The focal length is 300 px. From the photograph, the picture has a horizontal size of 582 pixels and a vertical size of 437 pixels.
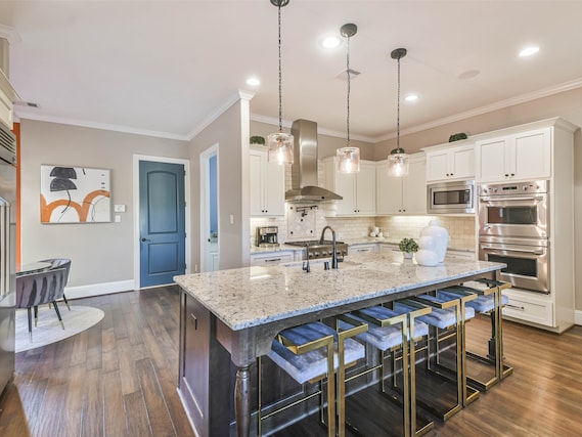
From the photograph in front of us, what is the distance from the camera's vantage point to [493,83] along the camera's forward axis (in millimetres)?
3435

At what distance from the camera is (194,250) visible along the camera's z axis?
552 cm

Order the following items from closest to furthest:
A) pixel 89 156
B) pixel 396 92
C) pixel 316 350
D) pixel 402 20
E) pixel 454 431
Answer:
pixel 316 350
pixel 454 431
pixel 402 20
pixel 396 92
pixel 89 156

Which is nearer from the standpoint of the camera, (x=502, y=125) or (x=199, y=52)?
(x=199, y=52)

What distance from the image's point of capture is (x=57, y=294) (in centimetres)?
334

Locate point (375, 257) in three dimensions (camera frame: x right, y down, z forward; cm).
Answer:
(83, 38, 292)

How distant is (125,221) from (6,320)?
10.2ft

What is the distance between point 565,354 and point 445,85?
118 inches

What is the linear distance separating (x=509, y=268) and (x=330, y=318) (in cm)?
278

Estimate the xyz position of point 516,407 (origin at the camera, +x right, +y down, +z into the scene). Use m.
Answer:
(1.52, 1.28, 2.02)

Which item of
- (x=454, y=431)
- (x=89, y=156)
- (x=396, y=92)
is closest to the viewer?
(x=454, y=431)

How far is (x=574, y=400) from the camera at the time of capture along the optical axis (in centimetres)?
209

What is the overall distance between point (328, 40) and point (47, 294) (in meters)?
3.78

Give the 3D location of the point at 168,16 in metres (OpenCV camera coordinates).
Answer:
(-0.91, -1.50, 2.24)

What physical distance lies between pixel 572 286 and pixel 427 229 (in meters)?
2.47

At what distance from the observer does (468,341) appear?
3.08 m

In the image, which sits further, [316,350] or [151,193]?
[151,193]

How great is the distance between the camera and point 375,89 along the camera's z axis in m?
3.56

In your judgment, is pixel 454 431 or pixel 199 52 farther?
pixel 199 52

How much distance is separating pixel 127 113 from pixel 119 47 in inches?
74.5

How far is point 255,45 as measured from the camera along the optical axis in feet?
8.59

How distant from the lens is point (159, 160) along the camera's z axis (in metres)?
5.39

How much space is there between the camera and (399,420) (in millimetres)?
1922
